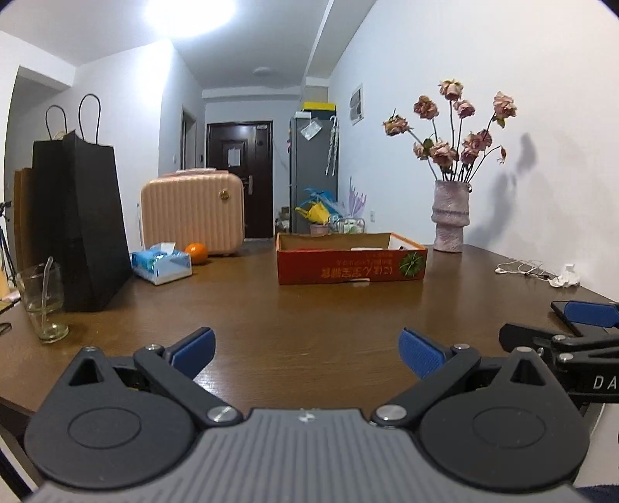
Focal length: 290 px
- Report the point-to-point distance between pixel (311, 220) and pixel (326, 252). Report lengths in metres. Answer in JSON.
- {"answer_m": 2.58}
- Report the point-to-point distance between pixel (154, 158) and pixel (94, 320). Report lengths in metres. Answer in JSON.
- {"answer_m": 2.77}
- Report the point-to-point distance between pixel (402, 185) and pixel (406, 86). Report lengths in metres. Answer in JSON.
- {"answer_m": 0.64}
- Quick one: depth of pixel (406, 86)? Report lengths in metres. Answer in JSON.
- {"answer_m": 1.49}
